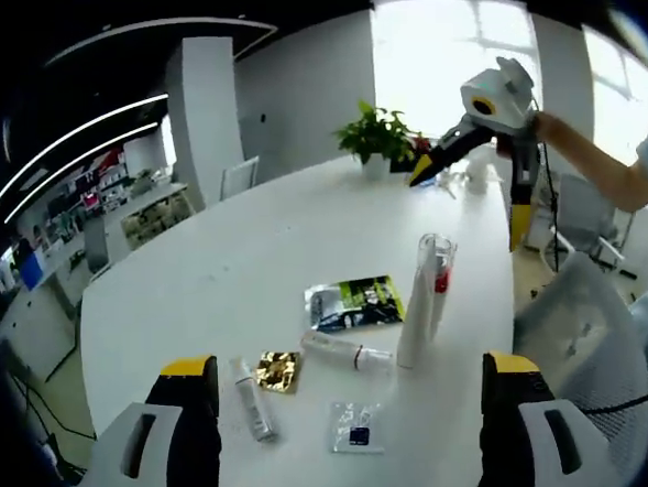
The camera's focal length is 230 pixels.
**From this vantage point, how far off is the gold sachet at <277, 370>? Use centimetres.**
27.9 cm or so.

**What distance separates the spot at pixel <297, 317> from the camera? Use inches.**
The depth is 14.5 in.

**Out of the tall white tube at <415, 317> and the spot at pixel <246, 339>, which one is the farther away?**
The spot at pixel <246, 339> is further.

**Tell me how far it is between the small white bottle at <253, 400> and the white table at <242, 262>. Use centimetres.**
I get 36.5 cm.

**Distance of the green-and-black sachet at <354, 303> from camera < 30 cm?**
no

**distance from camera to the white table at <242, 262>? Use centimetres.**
53.8 cm from the camera.

